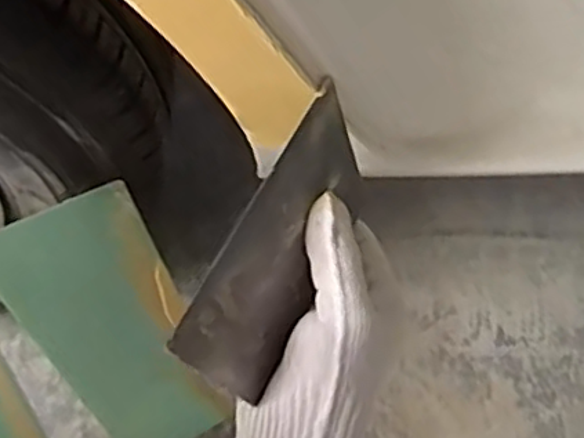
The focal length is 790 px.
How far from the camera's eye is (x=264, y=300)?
0.373 m

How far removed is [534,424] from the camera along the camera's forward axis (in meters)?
0.723

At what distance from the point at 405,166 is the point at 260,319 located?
0.184 m

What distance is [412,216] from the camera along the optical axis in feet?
2.572

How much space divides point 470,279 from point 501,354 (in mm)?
79

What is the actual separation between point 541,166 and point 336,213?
0.207 meters

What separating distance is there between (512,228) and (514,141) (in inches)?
12.08

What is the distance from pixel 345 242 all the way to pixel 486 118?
0.170 metres

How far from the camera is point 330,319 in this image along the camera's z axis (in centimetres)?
36.4

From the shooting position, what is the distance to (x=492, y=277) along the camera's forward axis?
0.779 meters

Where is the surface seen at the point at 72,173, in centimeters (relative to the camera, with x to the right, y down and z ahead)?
(-12.8, -2.7, 47.0)

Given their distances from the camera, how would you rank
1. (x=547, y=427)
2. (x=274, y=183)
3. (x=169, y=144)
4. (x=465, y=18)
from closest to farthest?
1. (x=274, y=183)
2. (x=465, y=18)
3. (x=547, y=427)
4. (x=169, y=144)

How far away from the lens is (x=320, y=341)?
36.4 cm

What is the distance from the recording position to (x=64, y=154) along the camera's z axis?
0.453 meters

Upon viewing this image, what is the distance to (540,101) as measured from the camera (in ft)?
1.616

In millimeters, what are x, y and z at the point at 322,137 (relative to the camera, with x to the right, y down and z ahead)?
(15, -39, 377)

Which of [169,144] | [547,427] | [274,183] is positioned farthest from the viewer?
[169,144]

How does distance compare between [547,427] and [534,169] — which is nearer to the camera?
[534,169]

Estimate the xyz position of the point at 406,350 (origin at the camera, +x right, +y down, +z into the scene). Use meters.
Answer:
(0.110, 0.125, 0.753)

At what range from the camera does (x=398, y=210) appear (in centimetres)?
78.1

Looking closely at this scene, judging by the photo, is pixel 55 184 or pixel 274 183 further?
pixel 55 184

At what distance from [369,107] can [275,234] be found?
132 mm

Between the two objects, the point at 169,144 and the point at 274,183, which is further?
the point at 169,144
